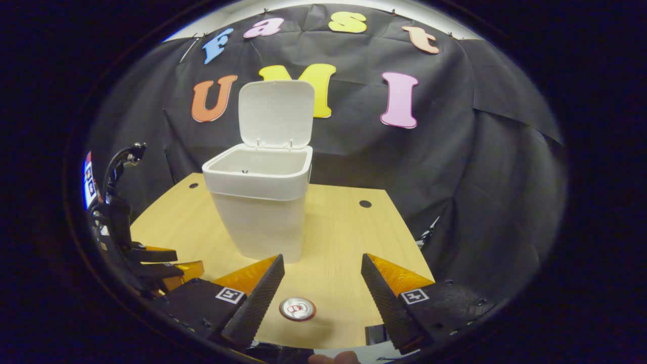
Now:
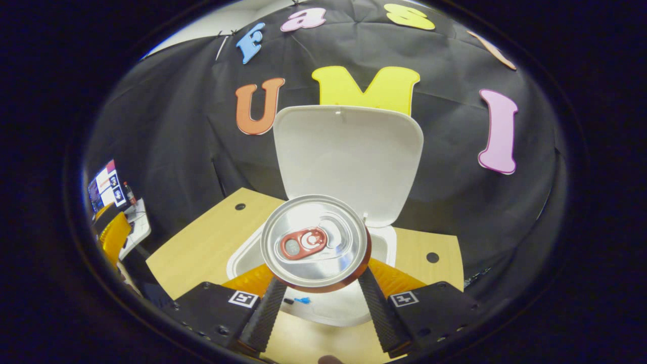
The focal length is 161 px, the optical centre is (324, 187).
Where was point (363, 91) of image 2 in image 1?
[293, 82]
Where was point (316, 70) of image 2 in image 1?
[262, 68]
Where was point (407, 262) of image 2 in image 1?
[342, 206]
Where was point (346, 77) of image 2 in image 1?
[283, 72]
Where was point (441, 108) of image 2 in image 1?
[350, 89]
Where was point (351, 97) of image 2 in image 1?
hidden
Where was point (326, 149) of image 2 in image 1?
[267, 102]
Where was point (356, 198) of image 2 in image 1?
[284, 129]
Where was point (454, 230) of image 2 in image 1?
[380, 183]
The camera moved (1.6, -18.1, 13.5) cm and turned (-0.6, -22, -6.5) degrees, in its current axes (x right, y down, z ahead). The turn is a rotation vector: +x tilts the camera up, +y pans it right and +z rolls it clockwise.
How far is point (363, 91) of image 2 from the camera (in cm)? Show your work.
Same point in image 1: (293, 82)
Lens distortion: too large to triangulate
Estimated depth ≈ 39.5 cm
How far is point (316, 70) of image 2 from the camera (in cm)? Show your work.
Same point in image 1: (262, 68)
Lens distortion: too large to triangulate
Estimated depth ≈ 41.4 cm
